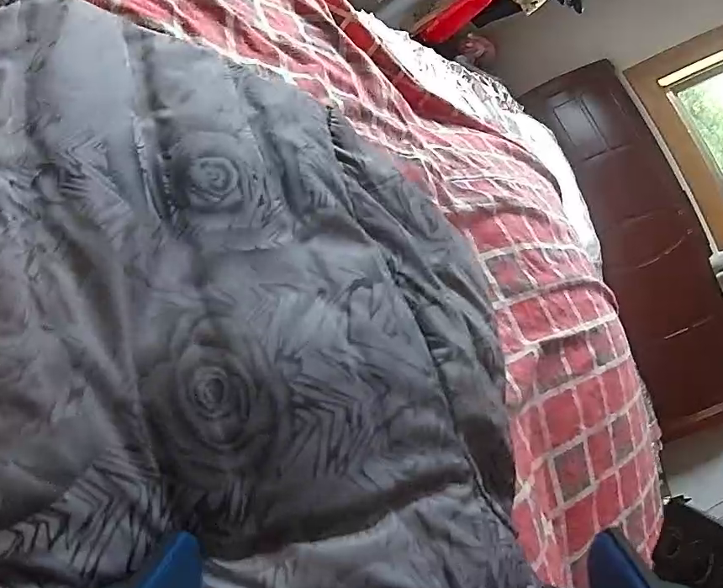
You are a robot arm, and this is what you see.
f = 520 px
Q: Quick one: depth of the spot at pixel <715, 112>? Answer in a sentence.
A: The camera is 1.96m from the spot at pixel <715, 112>.
Q: Quick one: depth of the spot at pixel <325, 0>? Answer in a sentence.
A: The camera is 0.51m from the spot at pixel <325, 0>.
Q: Quick one: depth of the spot at pixel <718, 347>? Answer in a sentence.
A: The camera is 1.84m from the spot at pixel <718, 347>.
Q: Quick one: depth of the spot at pixel <630, 207>? Answer in a sentence.
A: The camera is 2.09m from the spot at pixel <630, 207>.
Q: Quick one: depth of the spot at pixel <657, 246>? Answer in a sentence.
A: The camera is 2.01m from the spot at pixel <657, 246>.
